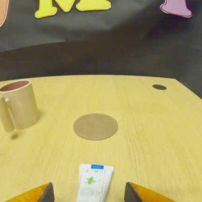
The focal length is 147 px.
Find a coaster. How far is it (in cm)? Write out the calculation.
Pixel: (94, 126)
Opposite edges: (73, 126), (118, 126)
Apparent size = 118 − 73 = 45 px
Actual size ≈ 8.5 cm
Depth = focal length × actual size / apparent size = 147 × 8.5 / 45 = 27.8 cm
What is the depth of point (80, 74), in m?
0.645
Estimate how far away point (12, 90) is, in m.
0.233
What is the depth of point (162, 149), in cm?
21.9
